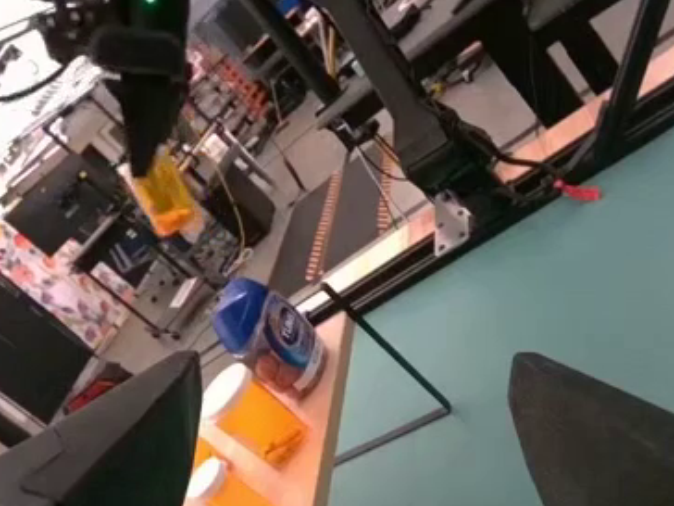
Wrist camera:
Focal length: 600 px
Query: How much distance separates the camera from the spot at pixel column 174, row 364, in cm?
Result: 10
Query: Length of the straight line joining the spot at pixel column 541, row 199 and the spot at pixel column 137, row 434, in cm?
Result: 67
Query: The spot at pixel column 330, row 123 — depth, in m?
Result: 1.25
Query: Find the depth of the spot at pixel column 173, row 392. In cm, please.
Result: 9
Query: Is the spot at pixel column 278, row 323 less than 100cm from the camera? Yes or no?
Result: Yes.
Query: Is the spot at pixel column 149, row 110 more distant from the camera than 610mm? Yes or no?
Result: No.
